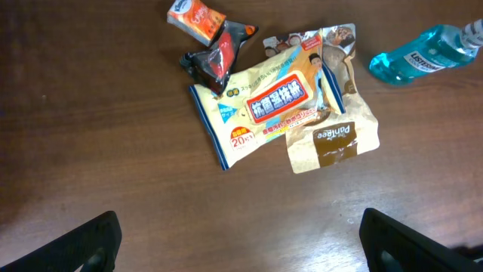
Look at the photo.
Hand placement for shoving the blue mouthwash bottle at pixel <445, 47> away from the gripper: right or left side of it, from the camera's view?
left
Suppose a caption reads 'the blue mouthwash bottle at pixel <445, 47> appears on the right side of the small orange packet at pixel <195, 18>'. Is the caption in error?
no
